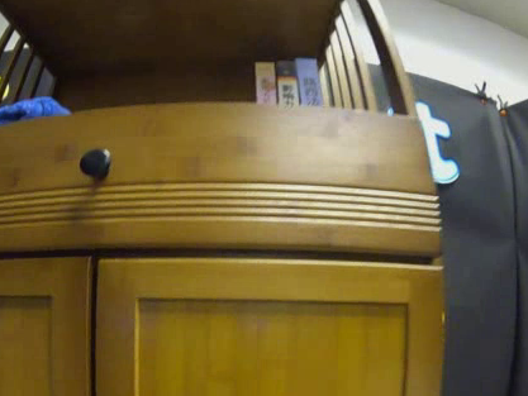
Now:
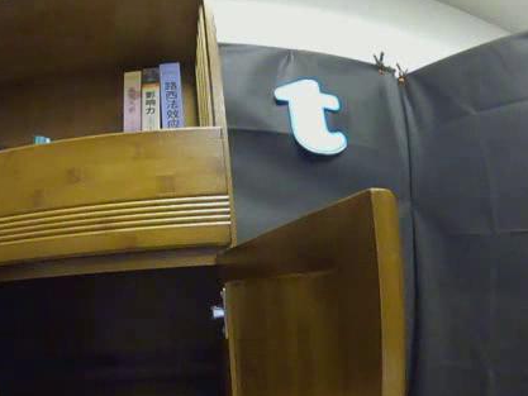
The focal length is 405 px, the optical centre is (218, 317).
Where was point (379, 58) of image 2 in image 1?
[481, 88]
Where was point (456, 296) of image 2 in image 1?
out of view
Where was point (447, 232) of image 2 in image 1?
out of view
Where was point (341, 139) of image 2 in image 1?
[453, 168]
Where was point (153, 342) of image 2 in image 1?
hidden
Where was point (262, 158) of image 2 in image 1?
hidden
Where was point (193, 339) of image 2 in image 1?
hidden
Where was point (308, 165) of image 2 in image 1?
hidden
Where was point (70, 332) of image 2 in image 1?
hidden
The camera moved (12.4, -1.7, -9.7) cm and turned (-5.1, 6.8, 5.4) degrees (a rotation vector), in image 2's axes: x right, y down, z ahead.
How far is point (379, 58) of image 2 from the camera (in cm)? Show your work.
Same point in image 1: (481, 88)
Lens distortion: too large to triangulate
Depth by eye ~ 100.9 cm
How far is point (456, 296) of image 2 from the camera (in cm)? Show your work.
Same point in image 1: out of view, so can't triangulate
Depth by eye ~ 94.3 cm
